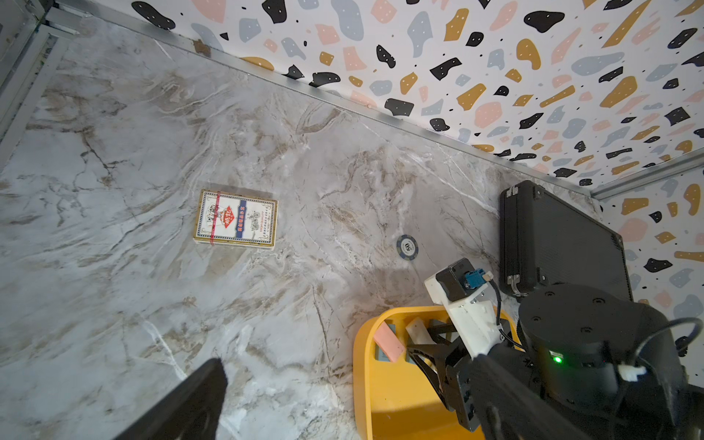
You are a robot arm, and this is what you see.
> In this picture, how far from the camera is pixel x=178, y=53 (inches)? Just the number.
13.6
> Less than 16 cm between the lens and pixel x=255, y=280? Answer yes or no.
no
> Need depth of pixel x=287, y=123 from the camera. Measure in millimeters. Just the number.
379
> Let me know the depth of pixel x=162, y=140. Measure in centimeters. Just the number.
30.6
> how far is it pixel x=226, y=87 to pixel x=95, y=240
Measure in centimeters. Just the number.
24.3
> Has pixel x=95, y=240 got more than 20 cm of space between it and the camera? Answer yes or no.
yes
